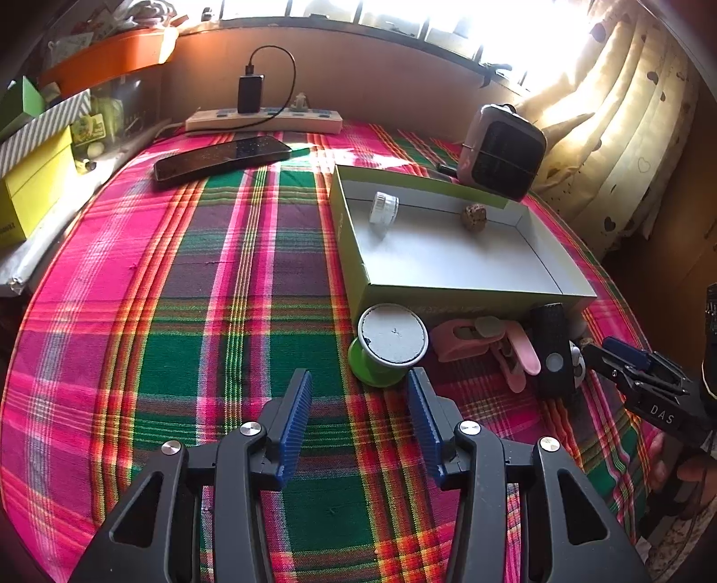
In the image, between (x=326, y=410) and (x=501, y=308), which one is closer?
(x=326, y=410)

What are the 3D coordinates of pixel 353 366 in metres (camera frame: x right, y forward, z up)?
(-0.003, 0.138, -0.031)

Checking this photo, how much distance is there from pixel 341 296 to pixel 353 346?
0.141 feet

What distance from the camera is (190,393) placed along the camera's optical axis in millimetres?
114

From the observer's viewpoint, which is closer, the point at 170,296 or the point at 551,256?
the point at 170,296

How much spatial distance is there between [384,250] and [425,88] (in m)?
0.495

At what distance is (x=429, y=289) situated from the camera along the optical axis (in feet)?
0.459

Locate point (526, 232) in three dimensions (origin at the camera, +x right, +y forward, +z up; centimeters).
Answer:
(20.5, 28.5, 8.9)

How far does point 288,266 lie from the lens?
0.588 ft

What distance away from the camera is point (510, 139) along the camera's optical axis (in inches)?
10.75

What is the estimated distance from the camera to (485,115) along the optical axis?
26.4 cm

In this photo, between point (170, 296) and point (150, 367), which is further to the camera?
point (170, 296)

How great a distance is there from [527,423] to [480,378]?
0.047 meters

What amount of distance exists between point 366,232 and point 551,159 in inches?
27.00

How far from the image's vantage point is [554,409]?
15.0cm

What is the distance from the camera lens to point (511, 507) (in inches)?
4.13

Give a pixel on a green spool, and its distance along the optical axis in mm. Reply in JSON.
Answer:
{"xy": [388, 345], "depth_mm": 121}

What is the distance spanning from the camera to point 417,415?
9.5cm
